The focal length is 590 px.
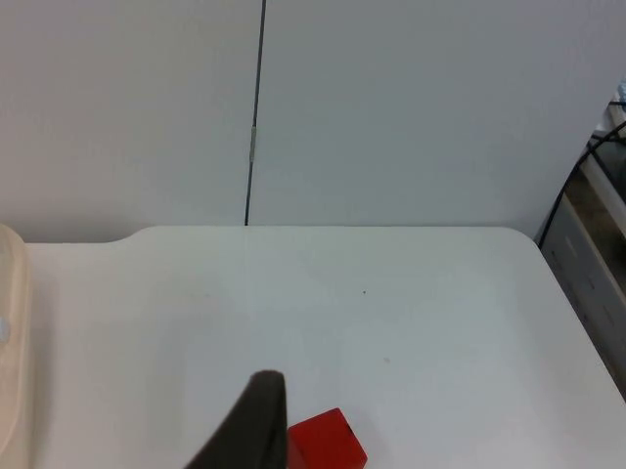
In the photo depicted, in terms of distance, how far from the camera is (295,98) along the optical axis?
24.20 inches

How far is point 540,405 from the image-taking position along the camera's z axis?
0.610 m

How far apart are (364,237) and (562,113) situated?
0.887 ft

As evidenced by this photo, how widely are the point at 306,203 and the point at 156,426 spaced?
319mm

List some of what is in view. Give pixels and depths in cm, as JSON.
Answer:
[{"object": "red block", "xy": [328, 445], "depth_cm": 48.7}]

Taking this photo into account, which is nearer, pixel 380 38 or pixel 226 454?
pixel 226 454

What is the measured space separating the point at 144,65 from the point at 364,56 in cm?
21.2

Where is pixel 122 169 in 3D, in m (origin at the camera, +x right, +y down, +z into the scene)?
(-0.206, -0.089, 0.651)

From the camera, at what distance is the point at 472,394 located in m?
0.608

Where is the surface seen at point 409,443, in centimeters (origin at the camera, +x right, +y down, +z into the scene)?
(9.0, 17.8, 55.6)

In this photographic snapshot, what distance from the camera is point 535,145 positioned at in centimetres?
71.6

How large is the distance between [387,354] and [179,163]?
306mm

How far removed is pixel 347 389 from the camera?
1.934ft

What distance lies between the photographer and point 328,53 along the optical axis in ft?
1.911

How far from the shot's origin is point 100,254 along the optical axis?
2.209 feet

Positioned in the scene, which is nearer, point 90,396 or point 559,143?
point 90,396

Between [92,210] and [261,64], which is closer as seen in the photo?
[261,64]

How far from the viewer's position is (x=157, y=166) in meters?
0.655
